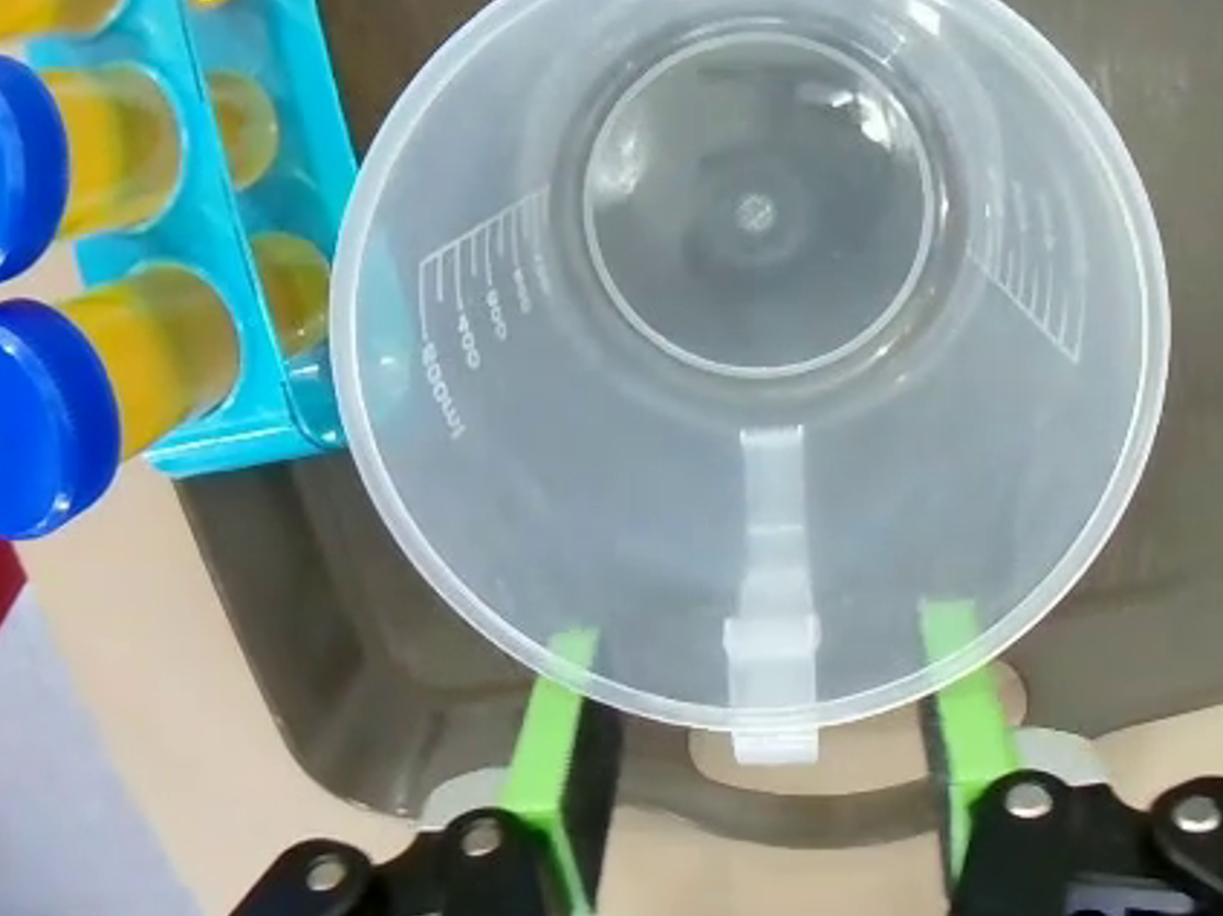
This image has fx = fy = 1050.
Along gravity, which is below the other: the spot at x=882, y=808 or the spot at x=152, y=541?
the spot at x=152, y=541

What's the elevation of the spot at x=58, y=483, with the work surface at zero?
about 11.7 cm

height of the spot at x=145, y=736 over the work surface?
about 0.0 cm

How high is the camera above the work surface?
about 22.7 cm

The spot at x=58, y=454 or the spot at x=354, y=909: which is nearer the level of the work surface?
the spot at x=58, y=454

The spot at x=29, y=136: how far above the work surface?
about 11.1 cm

